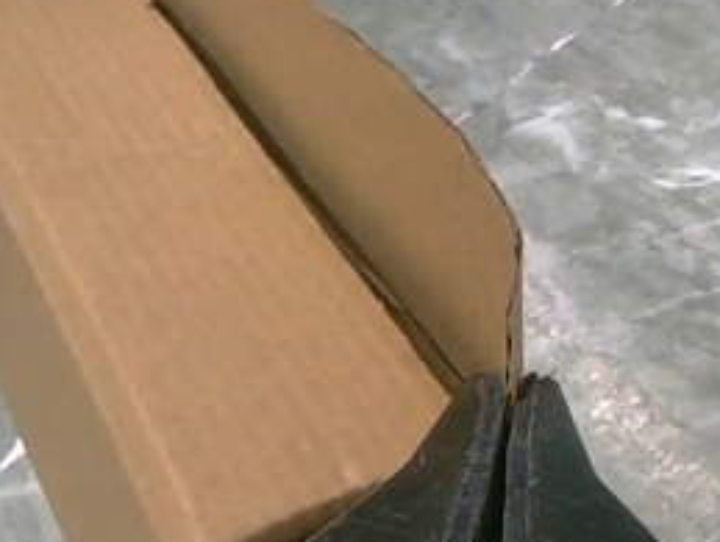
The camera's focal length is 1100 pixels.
[INFO] the surface at [382, 12] depth value: 361 millimetres
[INFO] camera range to the surface at [532, 354]: 296 millimetres
[INFO] camera depth of the surface at [37, 70]: 234 millimetres
[INFO] point-to-point distance the surface at [18, 362]–the surface at [357, 359]: 94 millimetres
[INFO] the surface at [18, 362] distance from lens: 237 millimetres
[INFO] the surface at [612, 334] camera range: 290 millimetres
